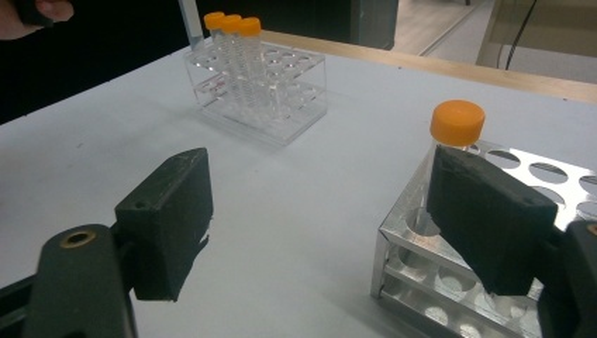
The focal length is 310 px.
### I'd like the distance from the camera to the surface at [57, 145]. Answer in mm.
373 millimeters

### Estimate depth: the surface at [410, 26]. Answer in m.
2.560 meters

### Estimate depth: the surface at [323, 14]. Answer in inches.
56.6 inches

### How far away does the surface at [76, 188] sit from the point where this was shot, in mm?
311 millimeters

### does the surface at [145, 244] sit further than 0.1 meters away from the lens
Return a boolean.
false

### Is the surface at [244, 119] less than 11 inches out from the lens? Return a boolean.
false

